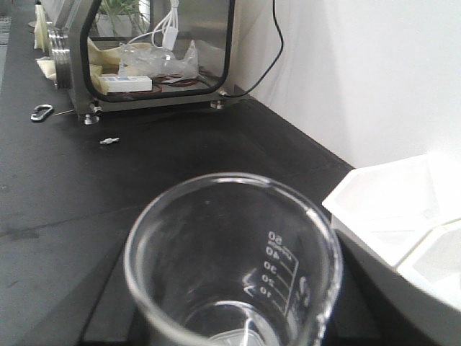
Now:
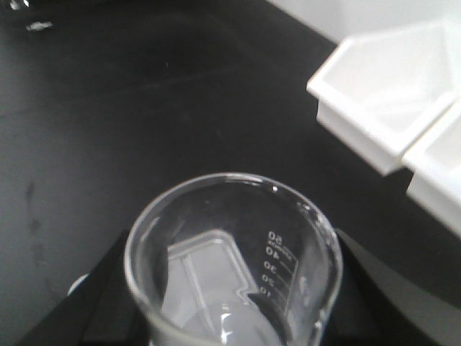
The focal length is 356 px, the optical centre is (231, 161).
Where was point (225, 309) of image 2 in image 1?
moved
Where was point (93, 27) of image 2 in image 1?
[150, 142]
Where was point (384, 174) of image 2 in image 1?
hidden
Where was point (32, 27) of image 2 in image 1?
[104, 141]
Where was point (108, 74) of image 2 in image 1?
[164, 183]
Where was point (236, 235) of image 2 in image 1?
moved
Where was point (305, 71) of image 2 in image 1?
[319, 186]
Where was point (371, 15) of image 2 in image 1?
[371, 146]
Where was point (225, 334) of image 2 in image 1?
moved
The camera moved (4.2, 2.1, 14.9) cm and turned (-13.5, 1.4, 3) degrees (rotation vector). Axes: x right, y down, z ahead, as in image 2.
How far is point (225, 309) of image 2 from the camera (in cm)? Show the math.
In image 1: it moved, so can't triangulate
Depth ≈ 11.6 cm
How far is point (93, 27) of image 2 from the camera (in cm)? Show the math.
In image 1: (150, 142)
Lens distortion: small
With the camera's turn undone = (150, 142) rotated by (13.5, -1.4, -3) degrees = (134, 60)
Shift in x = 134 − 93 = 41 px
Pixels from centre = 134 − 231 = -97 px
Depth = (focal length × move right − pixels from centre × move ahead) ÷ shift = (356 × 4.2 − (-97) × 14.9) ÷ 41 = (1495.2 − (-1445.3)) ÷ 41 = 2940.5 ÷ 41 = 71.7 cm
